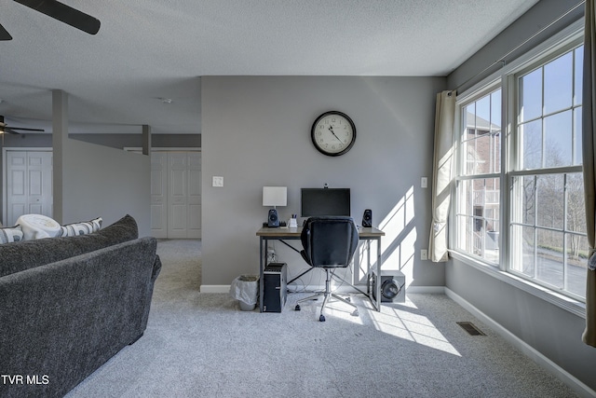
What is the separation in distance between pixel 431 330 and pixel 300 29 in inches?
105

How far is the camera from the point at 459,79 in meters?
3.15

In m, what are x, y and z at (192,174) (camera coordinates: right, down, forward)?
(-2.42, -0.55, 6.98)

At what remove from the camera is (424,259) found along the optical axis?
3457 millimetres

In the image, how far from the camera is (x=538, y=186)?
2166 millimetres

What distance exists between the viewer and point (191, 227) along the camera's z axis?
23.0 ft

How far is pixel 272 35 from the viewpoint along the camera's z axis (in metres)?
2.54

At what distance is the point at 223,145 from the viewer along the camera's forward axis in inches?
136

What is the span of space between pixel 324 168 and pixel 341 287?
1.37 m

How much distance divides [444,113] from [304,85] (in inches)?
60.1

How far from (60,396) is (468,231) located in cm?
339

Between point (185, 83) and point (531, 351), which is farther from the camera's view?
point (185, 83)

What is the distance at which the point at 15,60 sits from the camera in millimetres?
3041

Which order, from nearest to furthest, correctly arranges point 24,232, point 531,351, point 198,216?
point 24,232, point 531,351, point 198,216

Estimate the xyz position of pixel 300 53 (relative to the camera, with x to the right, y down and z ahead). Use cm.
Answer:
(2, -137, 286)

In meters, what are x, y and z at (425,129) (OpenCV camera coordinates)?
(1.43, -0.79, 3.43)

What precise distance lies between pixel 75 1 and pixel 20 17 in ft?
1.90

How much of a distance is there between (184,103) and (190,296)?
112 inches

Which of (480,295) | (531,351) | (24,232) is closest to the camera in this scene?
(24,232)

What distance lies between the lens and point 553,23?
1.94m

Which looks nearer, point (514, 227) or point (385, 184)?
point (514, 227)

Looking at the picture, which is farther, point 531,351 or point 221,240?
point 221,240

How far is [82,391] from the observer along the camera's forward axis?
1711 mm
